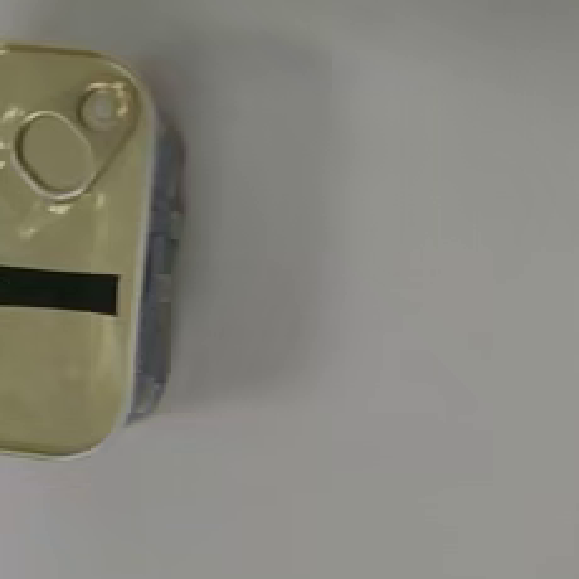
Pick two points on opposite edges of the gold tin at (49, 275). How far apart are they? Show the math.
True span ~ 10.0 cm
Opposite edges: (34, 453), (68, 52)
Apparent span = sqrt((68 - 34)**2 + (453 - 52)**2) = 402 px
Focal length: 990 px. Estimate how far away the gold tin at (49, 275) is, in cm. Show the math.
Depth = focal length * true span / apparent span = 990 * 10.0 / 402 = 24.6 cm
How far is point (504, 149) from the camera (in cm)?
28.3
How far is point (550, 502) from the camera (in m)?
0.287
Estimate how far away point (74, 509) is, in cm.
29.4
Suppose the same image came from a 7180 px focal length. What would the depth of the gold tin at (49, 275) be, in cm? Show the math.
Depth = focal length * true span / apparent span = 7180 * 10.0 / 402 = 178.6 cm
